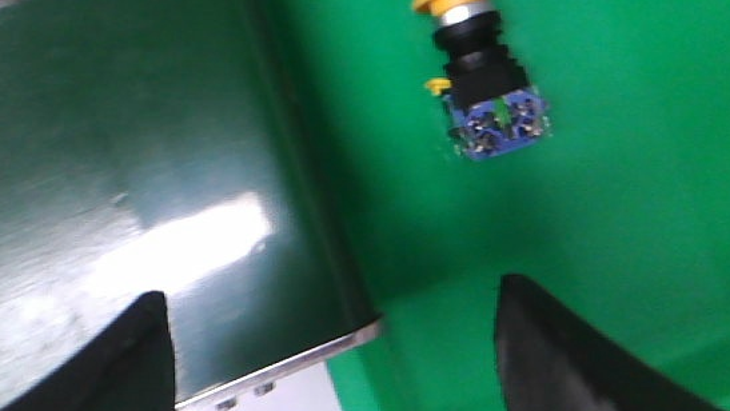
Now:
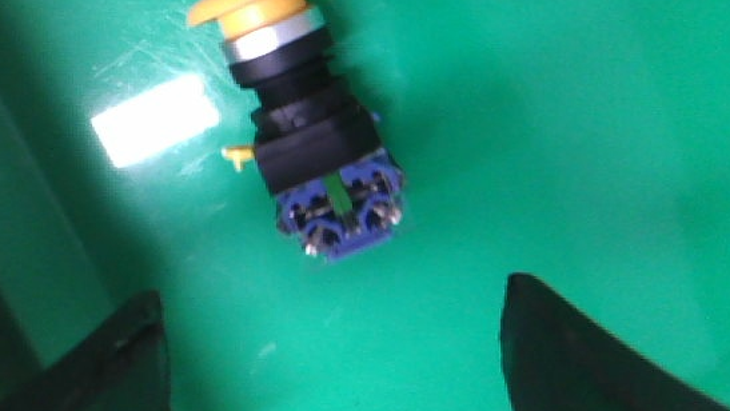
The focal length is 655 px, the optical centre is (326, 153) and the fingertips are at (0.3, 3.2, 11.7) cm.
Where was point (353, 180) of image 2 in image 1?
[512, 103]
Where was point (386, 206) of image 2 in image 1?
[532, 123]
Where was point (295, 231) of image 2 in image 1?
[471, 135]
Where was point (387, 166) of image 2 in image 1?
[535, 95]
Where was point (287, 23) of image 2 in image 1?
[475, 4]
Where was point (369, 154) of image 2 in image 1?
[523, 88]
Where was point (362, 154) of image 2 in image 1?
[519, 87]
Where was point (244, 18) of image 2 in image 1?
[448, 0]
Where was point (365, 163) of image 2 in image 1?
[520, 93]
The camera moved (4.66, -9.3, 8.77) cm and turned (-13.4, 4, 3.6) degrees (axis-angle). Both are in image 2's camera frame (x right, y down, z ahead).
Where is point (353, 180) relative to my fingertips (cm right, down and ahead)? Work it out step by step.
Same point in image 1: (512, 103)
Lens distortion: small
Without the rotation = (512, 103) rotated by (13.4, -4, -3.6) degrees = (463, -65)
Disparity in y = -65 − 180 = -245 px
Pixels from centre = -65 − 153 = -218 px
Depth = (focal length × move down − pixels from centre × move ahead) ÷ disparity = (655 × (-9.3) − (-218) × 8.77) ÷ (-245) = (-6091.5 − (-1911.86)) ÷ (-245) = -4179.64 ÷ (-245) = 17.1 cm
Right of the camera = (x − centre x) × depth ÷ focal length = (353 − 326) × 17.1 ÷ 655 = 0.7 cm
Down from the camera = (y − centre y) × depth ÷ focal length = (180 − 153) × 17.1 ÷ 655 = 0.7 cm
Offset = (right, down, depth) − fingertips = (0.7, 0.7, 17.1) − (0.3, 3.2, 11.7) = (0.4, -2.5, 5.4) cm
Would closing now pinch that exact spot? no
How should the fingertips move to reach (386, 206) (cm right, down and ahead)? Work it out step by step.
Same point in image 1: (532, 123)
Lens distortion: small
Without the rotation = (532, 123) rotated by (13.4, -4, -3.6) degrees = (483, -45)
Disparity in y = -45 − 206 = -251 px
Pixels from centre = -45 − 153 = -198 px
Depth = (focal length × move down − pixels from centre × move ahead) ÷ disparity = (655 × (-9.3) − (-198) × 8.77) ÷ (-251) = (-6091.5 − (-1736.46)) ÷ (-251) = -4355.04 ÷ (-251) = 17.4 cm
Right of the camera = (x − centre x) × depth ÷ focal length = (386 − 326) × 17.4 ÷ 655 = 1.6 cm
Down from the camera = (y − centre y) × depth ÷ focal length = (206 − 153) × 17.4 ÷ 655 = 1.4 cm
Offset = (right, down, depth) − fingertips = (1.6, 1.4, 17.4) − (0.3, 3.2, 11.7) = (1.3, -1.8, 5.7) cm
Would closing now pinch that exact spot? no
